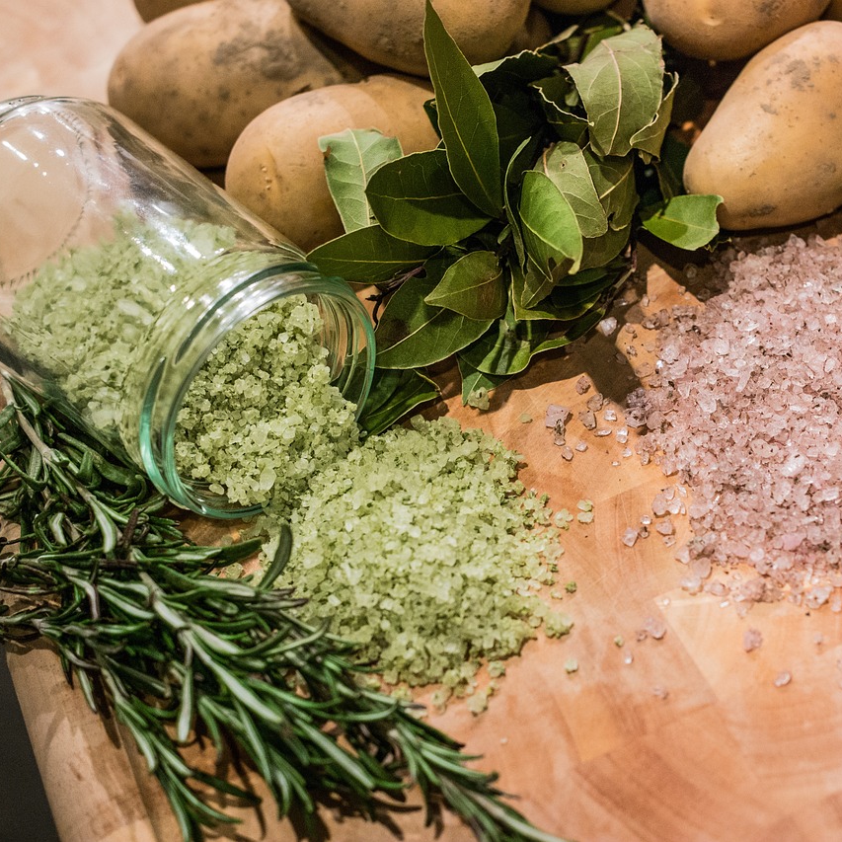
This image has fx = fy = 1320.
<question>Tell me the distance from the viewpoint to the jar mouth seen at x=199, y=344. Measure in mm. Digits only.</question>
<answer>397</answer>
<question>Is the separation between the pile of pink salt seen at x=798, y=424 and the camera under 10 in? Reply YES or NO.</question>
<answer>NO</answer>
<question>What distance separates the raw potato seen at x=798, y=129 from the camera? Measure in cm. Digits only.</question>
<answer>45.7</answer>
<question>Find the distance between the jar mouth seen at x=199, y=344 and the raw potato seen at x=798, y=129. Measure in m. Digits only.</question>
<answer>0.213</answer>
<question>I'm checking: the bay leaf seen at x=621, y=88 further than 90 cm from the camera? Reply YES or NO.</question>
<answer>NO</answer>
